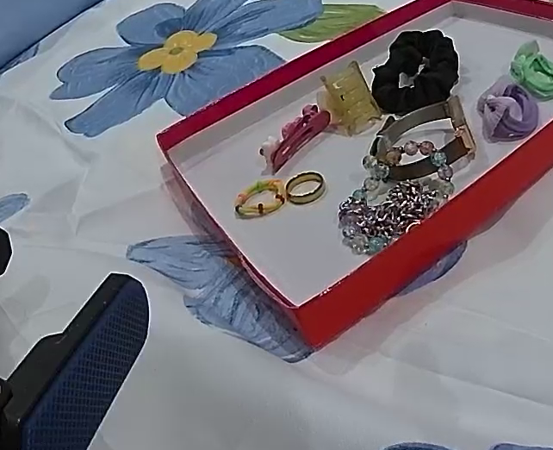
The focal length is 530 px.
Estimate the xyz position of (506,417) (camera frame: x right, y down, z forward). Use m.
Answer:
(0.077, 0.071, 0.168)

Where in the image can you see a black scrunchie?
(416, 70)

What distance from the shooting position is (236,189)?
336mm

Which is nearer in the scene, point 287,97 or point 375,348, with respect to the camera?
point 375,348

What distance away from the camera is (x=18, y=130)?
0.465 m

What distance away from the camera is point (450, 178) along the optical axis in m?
0.262

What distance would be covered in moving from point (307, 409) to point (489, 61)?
0.957ft

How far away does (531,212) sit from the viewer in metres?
0.239

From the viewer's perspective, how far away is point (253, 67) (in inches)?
17.38

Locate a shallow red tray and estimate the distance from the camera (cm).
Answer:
(362, 289), 22.0 cm

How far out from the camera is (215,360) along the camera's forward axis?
8.09 inches

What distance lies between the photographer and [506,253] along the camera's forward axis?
0.746 feet

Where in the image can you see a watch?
(425, 142)

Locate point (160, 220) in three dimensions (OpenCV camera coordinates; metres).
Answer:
(-0.073, -0.001, 0.332)

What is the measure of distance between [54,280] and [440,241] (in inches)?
7.40

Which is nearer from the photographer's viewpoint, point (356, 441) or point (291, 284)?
point (356, 441)

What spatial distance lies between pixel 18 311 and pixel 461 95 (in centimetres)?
29.9

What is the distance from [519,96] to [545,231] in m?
0.108

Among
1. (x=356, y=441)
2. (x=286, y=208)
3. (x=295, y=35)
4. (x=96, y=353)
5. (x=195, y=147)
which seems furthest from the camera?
(x=295, y=35)

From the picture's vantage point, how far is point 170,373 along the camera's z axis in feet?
0.679
